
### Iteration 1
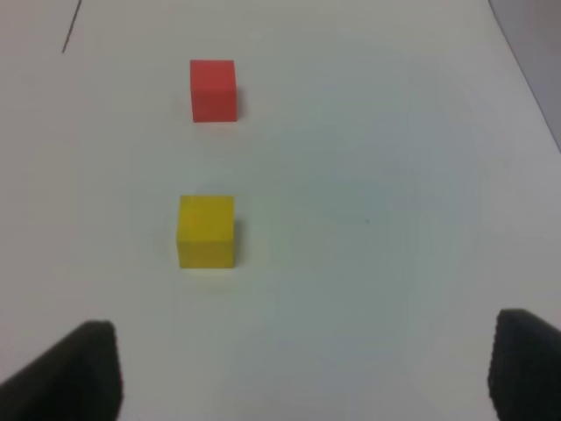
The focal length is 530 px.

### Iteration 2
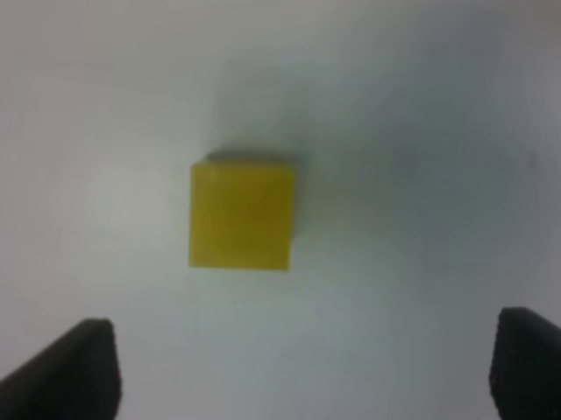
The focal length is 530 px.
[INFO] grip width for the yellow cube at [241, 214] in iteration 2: 4.0 cm
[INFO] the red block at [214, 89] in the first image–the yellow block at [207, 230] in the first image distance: 15.4 cm
